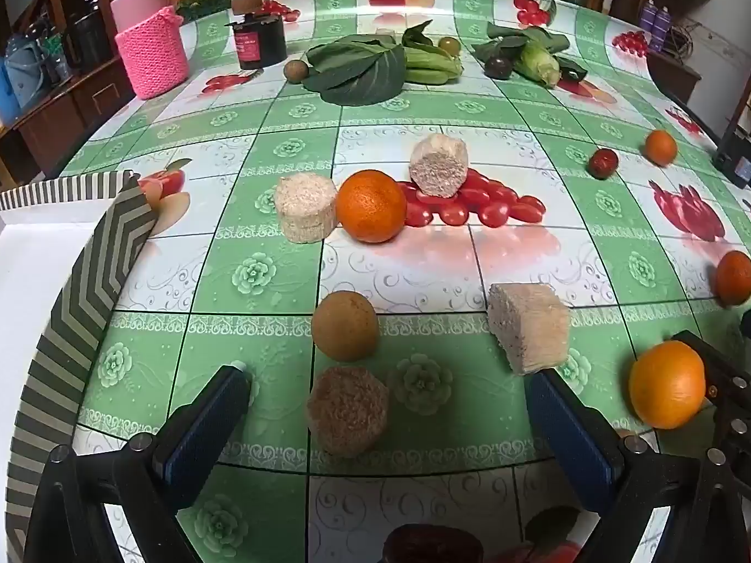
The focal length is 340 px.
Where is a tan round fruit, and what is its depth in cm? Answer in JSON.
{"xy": [344, 327], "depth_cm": 10.8}
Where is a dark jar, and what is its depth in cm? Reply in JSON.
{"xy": [259, 37], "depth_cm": 27.0}
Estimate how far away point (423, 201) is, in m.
0.167
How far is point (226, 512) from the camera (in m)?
0.084
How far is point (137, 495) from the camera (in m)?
0.045
